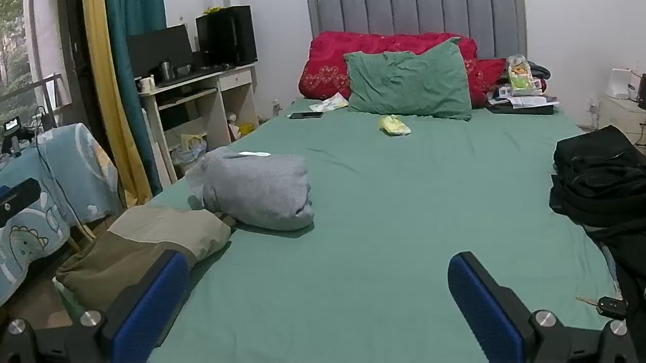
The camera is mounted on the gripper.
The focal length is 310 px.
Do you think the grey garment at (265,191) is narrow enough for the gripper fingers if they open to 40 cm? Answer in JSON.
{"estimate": true}
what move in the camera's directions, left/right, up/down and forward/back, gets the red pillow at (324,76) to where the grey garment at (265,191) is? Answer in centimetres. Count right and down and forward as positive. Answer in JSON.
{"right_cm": -16.6, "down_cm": 54.1, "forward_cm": -104.7}
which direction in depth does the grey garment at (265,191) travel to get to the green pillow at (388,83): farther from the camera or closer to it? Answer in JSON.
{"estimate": "farther"}
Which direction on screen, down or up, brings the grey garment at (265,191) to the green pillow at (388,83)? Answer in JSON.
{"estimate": "up"}
